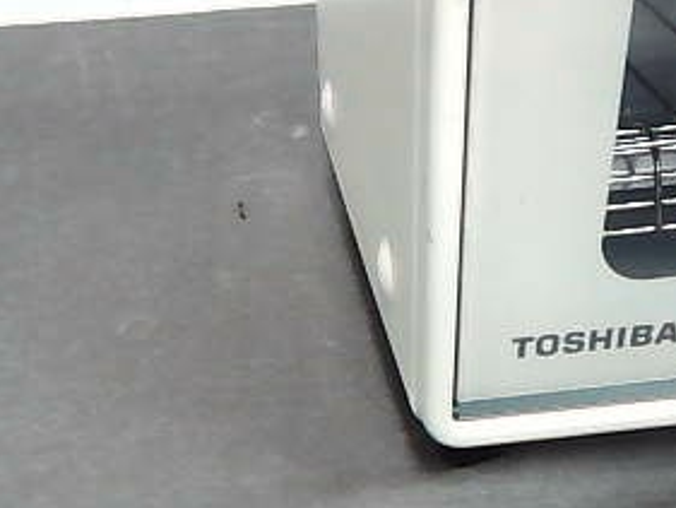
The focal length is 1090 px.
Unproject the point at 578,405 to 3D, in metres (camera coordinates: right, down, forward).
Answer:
(0.061, 0.039, 0.279)

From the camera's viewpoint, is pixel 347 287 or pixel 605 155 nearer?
pixel 605 155

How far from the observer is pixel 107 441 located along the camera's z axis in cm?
32.3

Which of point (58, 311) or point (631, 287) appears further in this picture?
point (58, 311)

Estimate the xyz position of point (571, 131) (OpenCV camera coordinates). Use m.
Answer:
(0.050, -0.026, 0.246)

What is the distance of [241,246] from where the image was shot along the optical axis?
0.43 m

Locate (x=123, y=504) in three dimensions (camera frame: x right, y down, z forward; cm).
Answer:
(-6.0, 7.0, 29.8)

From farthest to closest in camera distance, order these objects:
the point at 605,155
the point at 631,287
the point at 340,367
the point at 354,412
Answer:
the point at 340,367
the point at 354,412
the point at 631,287
the point at 605,155

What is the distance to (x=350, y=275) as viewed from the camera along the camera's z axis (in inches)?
16.01

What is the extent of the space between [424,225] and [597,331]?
53 millimetres

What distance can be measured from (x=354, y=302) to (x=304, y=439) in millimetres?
80

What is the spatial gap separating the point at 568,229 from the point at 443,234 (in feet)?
0.10

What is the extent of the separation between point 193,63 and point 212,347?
28.8 centimetres

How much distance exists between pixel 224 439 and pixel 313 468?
0.03 meters

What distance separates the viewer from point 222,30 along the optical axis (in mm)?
667

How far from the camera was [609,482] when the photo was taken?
0.30m

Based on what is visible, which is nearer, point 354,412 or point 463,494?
point 463,494

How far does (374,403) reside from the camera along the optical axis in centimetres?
33.6

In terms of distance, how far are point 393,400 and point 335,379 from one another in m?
0.02

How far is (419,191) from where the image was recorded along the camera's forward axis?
25.6cm

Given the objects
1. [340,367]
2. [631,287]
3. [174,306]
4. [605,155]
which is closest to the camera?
[605,155]

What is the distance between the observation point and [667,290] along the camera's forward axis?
274mm

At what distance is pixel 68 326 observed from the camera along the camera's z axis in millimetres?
382
